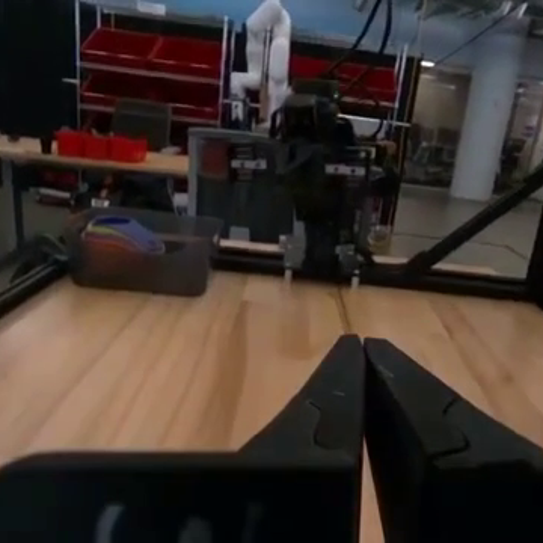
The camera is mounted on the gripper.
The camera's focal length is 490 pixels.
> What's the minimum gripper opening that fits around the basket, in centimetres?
~19.3 centimeters.
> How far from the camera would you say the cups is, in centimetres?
~62.0 centimeters.
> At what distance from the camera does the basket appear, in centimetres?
~62.0 centimeters.
